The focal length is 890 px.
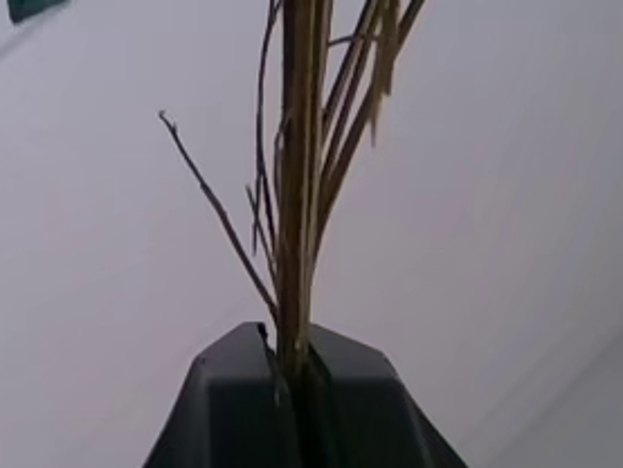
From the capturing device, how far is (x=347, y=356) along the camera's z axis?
0.082 meters

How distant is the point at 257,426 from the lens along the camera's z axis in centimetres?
7.3

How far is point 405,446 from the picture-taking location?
7.2cm

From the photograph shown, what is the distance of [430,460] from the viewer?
0.072m

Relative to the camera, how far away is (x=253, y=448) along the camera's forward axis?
71 mm

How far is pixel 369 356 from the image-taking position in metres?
0.082

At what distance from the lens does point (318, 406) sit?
7.6 cm

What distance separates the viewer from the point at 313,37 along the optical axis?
0.293 ft

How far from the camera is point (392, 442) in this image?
0.072 metres
